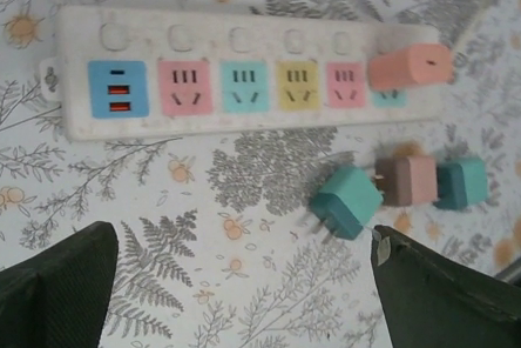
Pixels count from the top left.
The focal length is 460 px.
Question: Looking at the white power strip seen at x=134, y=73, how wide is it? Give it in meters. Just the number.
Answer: 0.077

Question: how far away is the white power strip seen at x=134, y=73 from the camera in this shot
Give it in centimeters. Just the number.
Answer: 27.8

